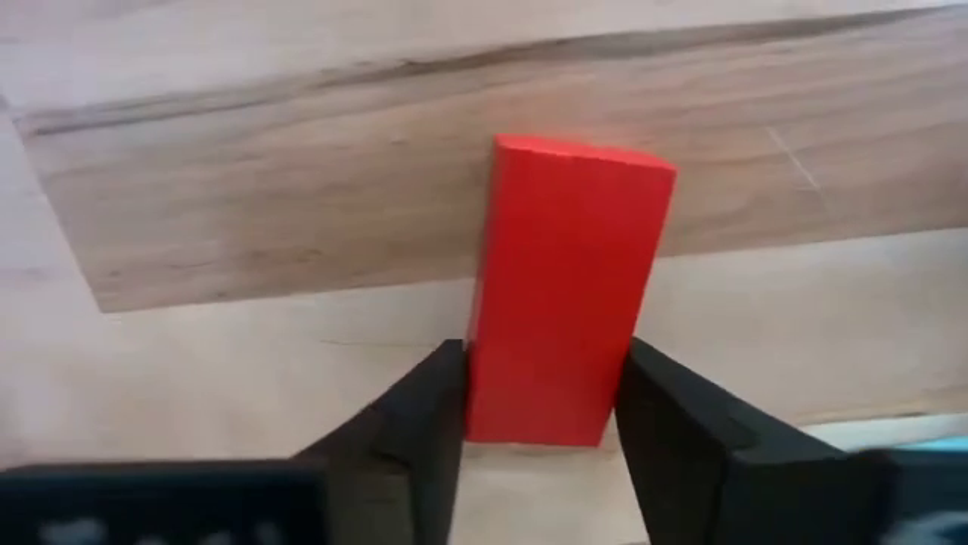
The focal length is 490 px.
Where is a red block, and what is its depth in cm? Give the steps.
Location: (561, 288)
Edges: (477, 285), (640, 306)
Size in pixels = √((640 - 477)² + (306 - 285)²) = 164 px
Real size ≈ 3.1 cm
Distance = focal length × real size / size in pixels = 490 × 3.1 / 164 = 9.3 cm
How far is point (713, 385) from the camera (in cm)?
7.7
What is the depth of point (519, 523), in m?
0.14
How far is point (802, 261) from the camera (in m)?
0.11
